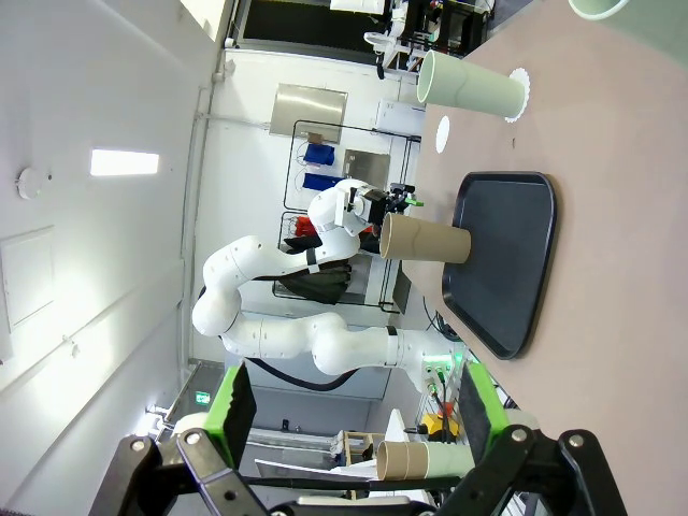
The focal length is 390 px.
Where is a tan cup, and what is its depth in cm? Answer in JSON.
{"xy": [410, 239], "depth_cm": 66.9}
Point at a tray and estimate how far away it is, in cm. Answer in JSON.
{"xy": [507, 210], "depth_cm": 56.7}
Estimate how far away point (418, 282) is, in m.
1.01
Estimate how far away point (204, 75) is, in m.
3.87
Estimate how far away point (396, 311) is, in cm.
447.1
